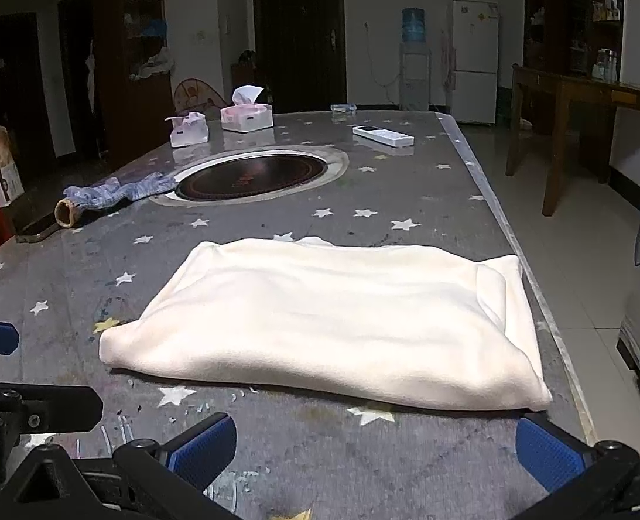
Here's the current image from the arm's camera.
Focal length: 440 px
Question: Does the camera see point 146,305 at a greater distance than point 553,188?
(A) No (B) Yes
Answer: A

Question: Estimate depth: point 167,510.
(A) 0.06 m (B) 0.10 m
Answer: A

Question: How far from point 50,87 is point 607,241?
(A) 3.15 m (B) 5.44 m (C) 1.83 m
Answer: B

Question: is point 50,87 closer than 2 m to the camera
(A) Yes (B) No
Answer: B

Question: Find the depth of point 61,174.
(A) 5.80 m (B) 8.35 m (C) 4.03 m (D) 12.02 m
Answer: C

Question: How far back from the lens is point 471,5?
(A) 5.41 m (B) 7.84 m (C) 3.74 m
Answer: C

